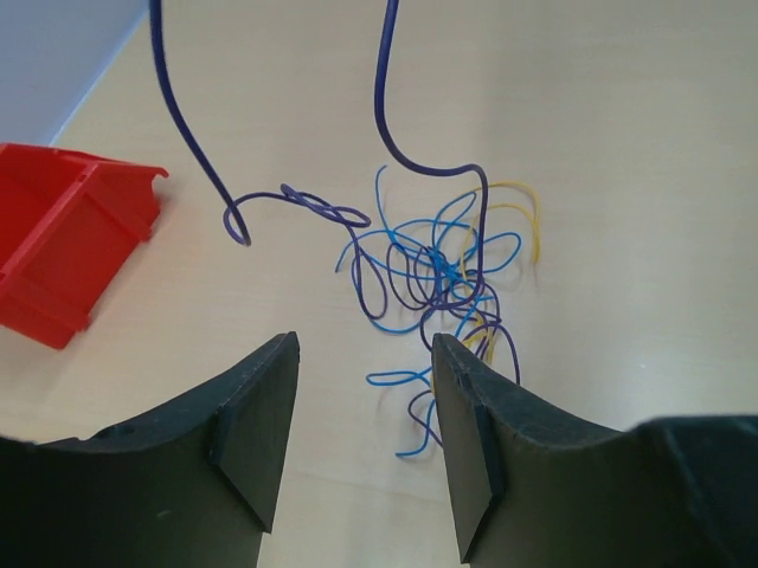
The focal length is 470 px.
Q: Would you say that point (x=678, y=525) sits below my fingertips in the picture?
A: Yes.
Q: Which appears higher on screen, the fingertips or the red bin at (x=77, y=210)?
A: The red bin at (x=77, y=210).
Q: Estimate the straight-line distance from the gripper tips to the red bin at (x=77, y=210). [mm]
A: 303 mm.
